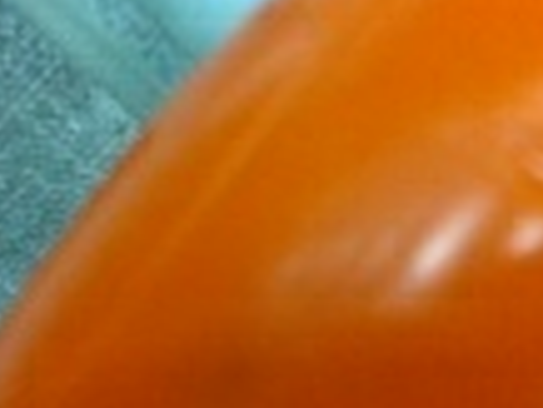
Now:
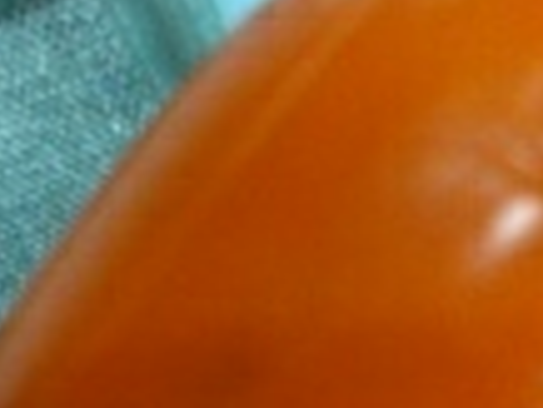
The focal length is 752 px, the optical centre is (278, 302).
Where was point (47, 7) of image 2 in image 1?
out of view
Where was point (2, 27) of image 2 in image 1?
out of view
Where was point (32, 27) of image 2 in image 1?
out of view
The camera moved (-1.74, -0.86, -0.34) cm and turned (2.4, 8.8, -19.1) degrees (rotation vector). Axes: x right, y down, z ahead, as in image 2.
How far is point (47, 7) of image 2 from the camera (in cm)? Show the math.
In image 1: out of view, so can't triangulate
Depth ≈ 13.6 cm
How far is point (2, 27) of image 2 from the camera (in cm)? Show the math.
In image 1: out of view, so can't triangulate
Depth ≈ 13.7 cm
